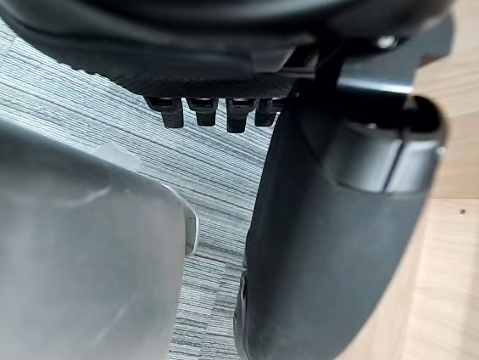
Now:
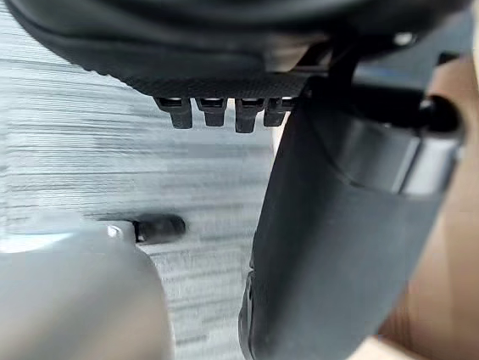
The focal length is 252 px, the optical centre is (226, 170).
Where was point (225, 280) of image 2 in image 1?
[207, 299]
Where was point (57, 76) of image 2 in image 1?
hidden
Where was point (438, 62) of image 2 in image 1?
on the gripper
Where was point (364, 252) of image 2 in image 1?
moved
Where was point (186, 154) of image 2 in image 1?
[214, 142]
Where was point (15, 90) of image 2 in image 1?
hidden
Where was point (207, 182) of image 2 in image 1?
[226, 181]
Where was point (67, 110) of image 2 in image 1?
hidden
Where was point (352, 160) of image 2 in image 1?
on the gripper
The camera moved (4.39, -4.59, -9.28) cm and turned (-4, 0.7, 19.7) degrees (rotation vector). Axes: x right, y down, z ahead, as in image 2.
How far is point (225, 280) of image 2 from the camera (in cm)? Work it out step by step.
Same point in image 1: (207, 299)
Lens distortion: small
Corrected for the turn = (207, 299) rotated by (4, -0.7, -19.7) degrees = (245, 277)
Disparity in x = 245 - 225 = 20 px
Pixels from centre = 245 - 226 = 19 px
Depth = (focal length × move right - pixels from centre × move ahead) / disparity = (252 × 4.39 - 19 × (-9.28)) / 20 = (1106.28 - (-176.32)) / 20 = 1282.6 / 20 = 64.1 cm
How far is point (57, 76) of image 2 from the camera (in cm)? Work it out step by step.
Same point in image 1: hidden, so can't triangulate
Depth ≈ 55.9 cm
